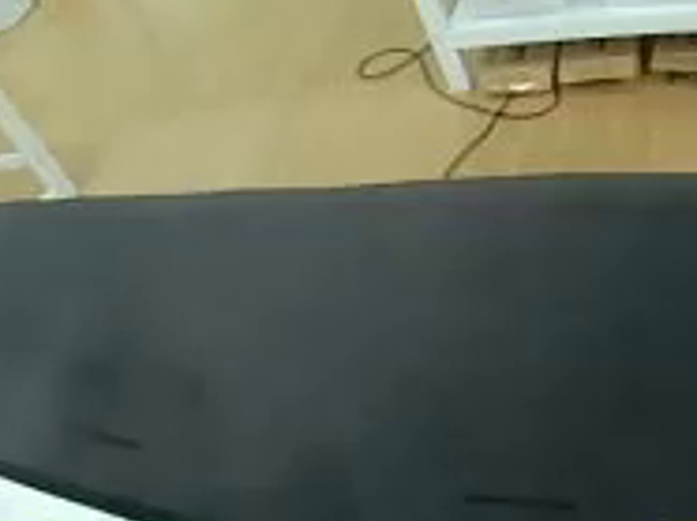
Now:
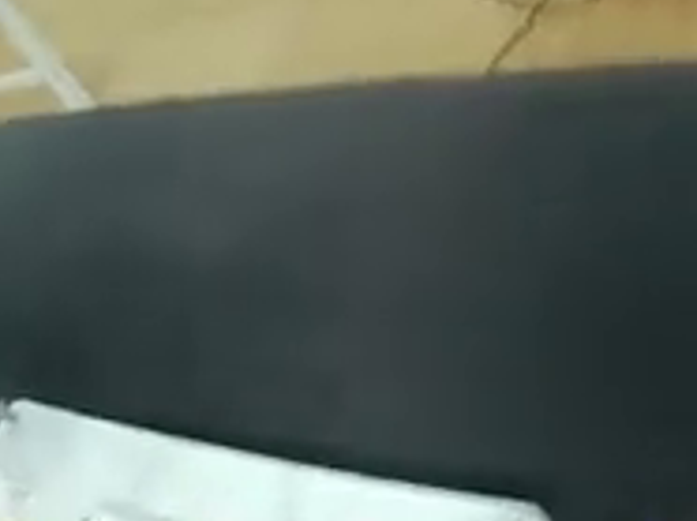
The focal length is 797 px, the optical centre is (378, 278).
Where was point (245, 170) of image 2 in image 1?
[124, 263]
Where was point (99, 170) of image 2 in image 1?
[17, 255]
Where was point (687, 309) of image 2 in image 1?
[439, 399]
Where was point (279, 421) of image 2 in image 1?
[108, 477]
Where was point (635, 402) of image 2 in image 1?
[378, 479]
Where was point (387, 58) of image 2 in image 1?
[351, 158]
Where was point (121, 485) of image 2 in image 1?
out of view
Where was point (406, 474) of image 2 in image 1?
out of view
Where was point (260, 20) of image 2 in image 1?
[237, 116]
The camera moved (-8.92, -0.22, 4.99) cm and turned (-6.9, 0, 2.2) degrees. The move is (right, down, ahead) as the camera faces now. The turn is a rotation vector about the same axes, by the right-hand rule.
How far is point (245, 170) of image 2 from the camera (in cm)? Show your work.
In image 1: (124, 263)
Lens distortion: too large to triangulate
Depth ≈ 43.8 cm
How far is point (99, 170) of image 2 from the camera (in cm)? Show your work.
In image 1: (17, 255)
Lens distortion: too large to triangulate
Depth ≈ 50.3 cm
